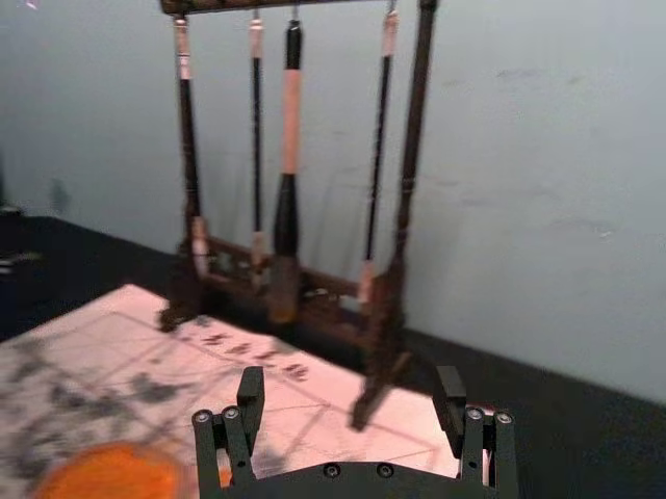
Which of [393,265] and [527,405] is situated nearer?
[393,265]

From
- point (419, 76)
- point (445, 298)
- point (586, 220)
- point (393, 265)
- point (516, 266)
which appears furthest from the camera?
point (445, 298)

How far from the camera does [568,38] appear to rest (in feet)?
1.100

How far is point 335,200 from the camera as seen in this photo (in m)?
0.492

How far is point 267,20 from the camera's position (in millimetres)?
469

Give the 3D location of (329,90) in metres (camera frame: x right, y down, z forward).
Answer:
(-0.001, -0.177, 0.455)

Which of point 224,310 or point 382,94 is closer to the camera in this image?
point 382,94

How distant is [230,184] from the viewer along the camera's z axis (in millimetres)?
566

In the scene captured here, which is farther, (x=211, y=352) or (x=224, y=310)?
(x=224, y=310)

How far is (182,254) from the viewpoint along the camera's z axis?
456mm

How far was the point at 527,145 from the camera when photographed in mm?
373

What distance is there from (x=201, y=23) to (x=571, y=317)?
545mm

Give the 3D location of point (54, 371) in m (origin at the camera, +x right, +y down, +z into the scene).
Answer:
(-0.268, 0.119, 0.394)

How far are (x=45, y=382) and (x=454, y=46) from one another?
1.620 ft

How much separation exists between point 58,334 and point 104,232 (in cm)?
33.4

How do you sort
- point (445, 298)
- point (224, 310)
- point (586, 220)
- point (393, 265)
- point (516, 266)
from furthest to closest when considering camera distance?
point (224, 310) → point (445, 298) → point (516, 266) → point (586, 220) → point (393, 265)

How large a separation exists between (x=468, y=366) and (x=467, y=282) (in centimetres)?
8.7

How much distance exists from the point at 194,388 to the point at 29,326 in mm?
234

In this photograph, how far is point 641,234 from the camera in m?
0.351

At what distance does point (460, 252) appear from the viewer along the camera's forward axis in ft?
1.414

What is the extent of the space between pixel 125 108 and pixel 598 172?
2.058 ft

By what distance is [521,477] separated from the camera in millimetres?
302

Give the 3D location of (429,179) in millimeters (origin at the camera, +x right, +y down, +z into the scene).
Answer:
(102, -73, 425)
